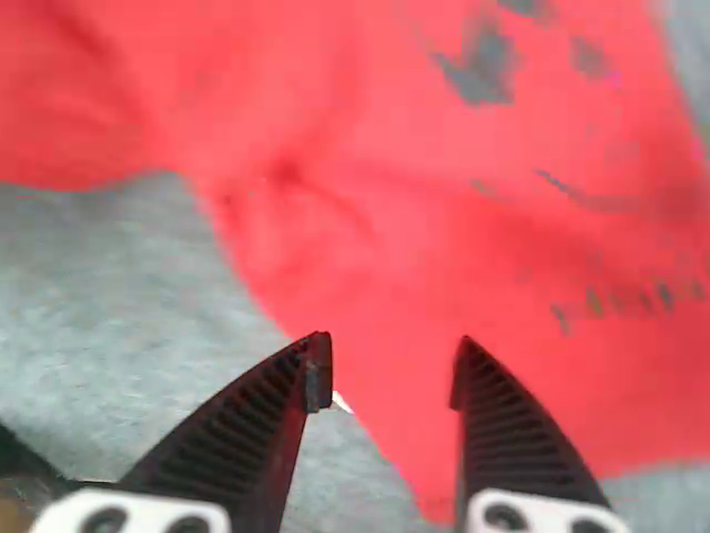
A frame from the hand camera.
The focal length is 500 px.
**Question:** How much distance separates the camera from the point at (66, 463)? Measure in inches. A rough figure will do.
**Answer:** 10 in.

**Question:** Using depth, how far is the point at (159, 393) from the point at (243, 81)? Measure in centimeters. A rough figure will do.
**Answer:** 14 cm.

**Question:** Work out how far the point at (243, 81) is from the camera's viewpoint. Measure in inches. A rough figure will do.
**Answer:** 6 in.

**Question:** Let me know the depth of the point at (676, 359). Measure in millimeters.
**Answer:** 196 mm.

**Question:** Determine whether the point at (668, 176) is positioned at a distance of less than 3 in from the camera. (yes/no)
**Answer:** No.

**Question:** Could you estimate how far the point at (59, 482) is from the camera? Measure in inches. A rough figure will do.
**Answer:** 10 in.

